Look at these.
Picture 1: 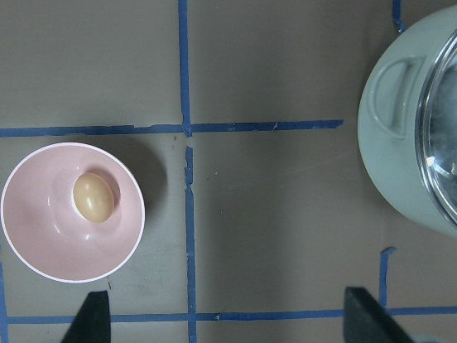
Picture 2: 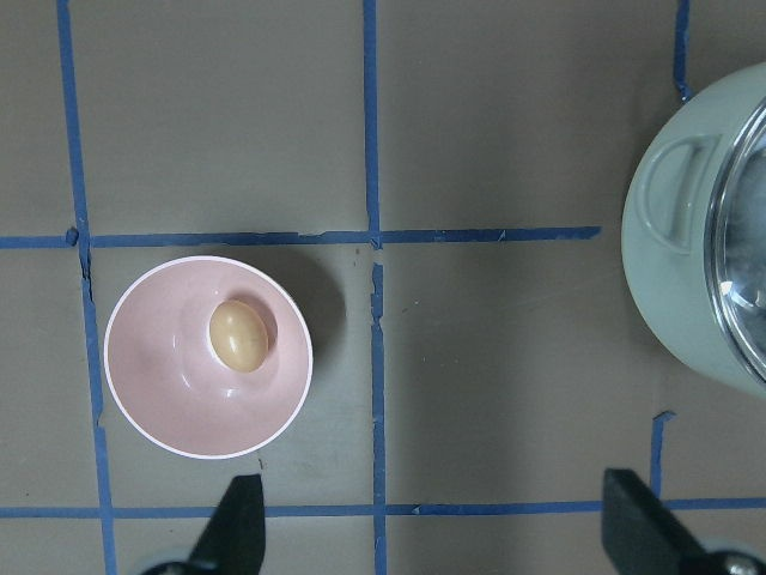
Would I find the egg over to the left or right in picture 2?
Left

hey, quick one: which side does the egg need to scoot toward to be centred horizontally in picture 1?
Right

